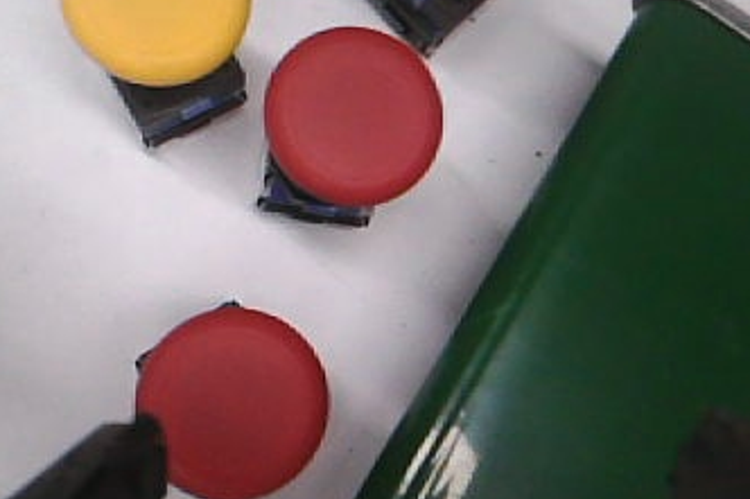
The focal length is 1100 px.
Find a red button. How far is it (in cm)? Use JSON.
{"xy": [236, 396], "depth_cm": 22.1}
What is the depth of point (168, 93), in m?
0.261
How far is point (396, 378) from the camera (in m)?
0.302
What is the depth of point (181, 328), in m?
0.223
